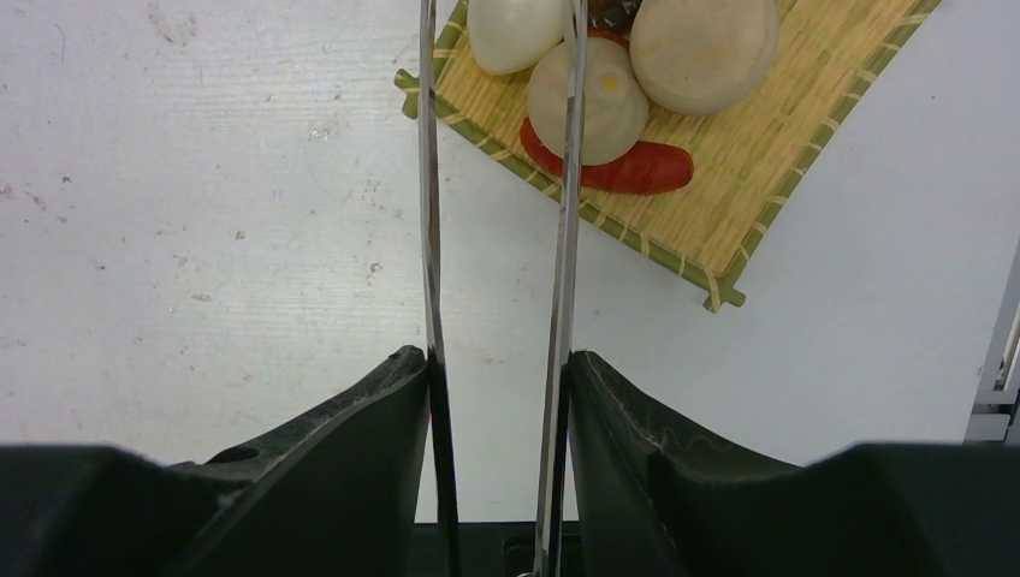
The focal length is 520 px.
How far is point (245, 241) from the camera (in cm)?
29.7
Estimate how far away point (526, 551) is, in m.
0.36
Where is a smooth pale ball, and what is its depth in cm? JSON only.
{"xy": [703, 41], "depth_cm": 21.0}
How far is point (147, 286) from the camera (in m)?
0.30
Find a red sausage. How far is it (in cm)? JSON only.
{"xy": [653, 171], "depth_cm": 26.9}
